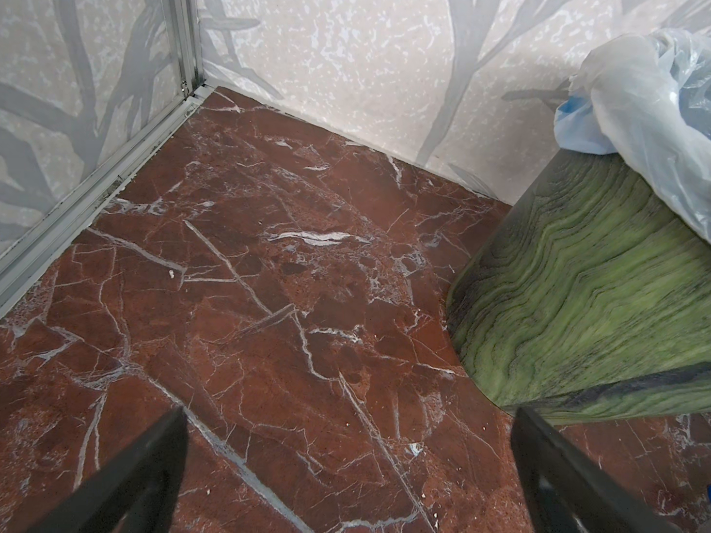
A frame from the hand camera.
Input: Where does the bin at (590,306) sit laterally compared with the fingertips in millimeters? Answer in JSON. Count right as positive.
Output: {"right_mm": 160}
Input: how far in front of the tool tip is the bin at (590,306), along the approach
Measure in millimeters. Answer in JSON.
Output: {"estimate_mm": 109}
